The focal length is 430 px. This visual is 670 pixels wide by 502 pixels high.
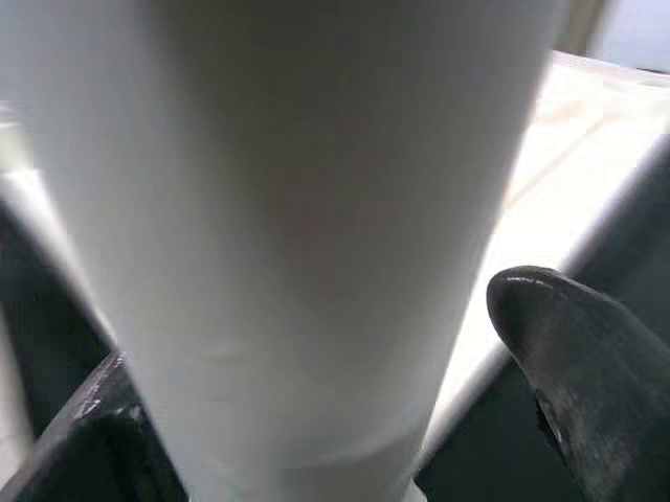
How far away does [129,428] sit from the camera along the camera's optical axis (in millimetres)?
62

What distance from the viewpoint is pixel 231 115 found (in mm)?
91

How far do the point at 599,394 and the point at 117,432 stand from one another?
0.07 metres

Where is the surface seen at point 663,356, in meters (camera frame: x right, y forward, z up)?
(0.048, 0.061, -0.016)

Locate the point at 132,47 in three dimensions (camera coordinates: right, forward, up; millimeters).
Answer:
(-42, 87, 41)

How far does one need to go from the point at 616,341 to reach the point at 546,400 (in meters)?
0.02

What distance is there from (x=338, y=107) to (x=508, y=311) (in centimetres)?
5.6

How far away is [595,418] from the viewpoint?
6.4 cm

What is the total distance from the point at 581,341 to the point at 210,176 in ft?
0.26

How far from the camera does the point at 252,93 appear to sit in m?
0.09

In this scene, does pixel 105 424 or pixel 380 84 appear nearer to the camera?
pixel 105 424

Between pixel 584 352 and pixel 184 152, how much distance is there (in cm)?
8.8

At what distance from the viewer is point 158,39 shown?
3.35 inches

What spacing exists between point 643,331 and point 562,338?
0.039 ft

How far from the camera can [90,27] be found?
77 mm

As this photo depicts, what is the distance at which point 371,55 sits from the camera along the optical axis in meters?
0.09

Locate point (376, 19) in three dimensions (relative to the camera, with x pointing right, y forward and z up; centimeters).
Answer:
(0.8, 8.5, 4.6)

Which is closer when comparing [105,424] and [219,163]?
[105,424]

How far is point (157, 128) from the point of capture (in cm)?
9.4

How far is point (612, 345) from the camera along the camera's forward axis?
0.218 feet

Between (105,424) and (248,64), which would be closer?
(105,424)
